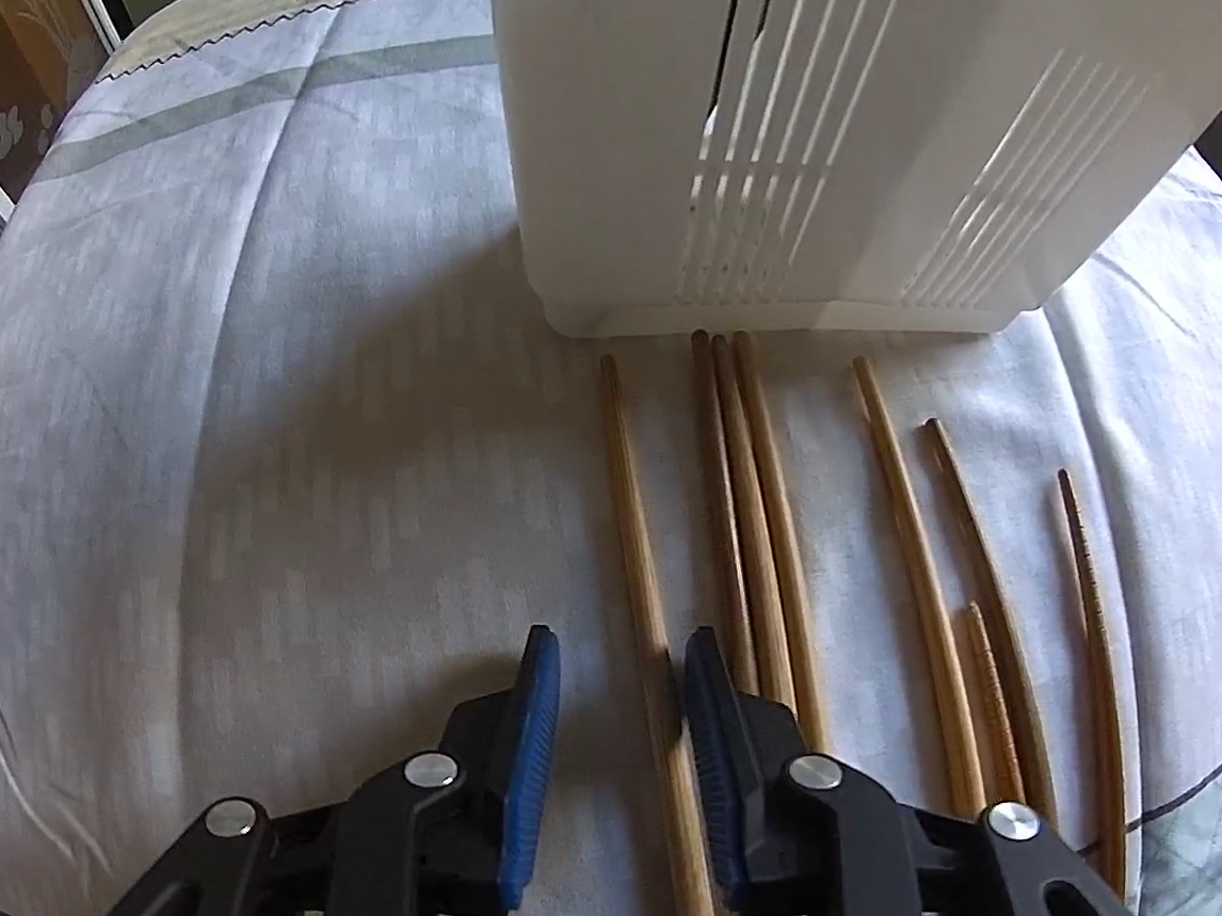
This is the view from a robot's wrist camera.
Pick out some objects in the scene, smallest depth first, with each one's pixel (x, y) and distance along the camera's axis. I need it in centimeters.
wooden stick: [1112, 816], 11.5 cm
wooden stick: [966, 786], 11.8 cm
wooden stick: [813, 719], 12.3 cm
wooden stick: [1020, 705], 12.5 cm
wooden stick: [990, 697], 12.5 cm
wooden stick: [737, 636], 12.8 cm

